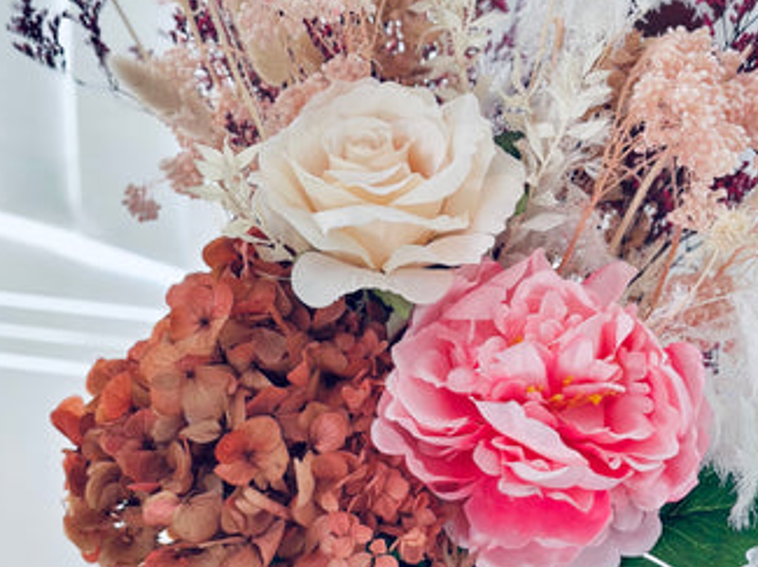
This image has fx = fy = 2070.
lens-to-pink peony distance - 29.8 inches.
the pink peony - width - 4.7 inches.
grip width for the white rose - 3.8 inches.
the flower arrangement z-depth - 30.0 inches.
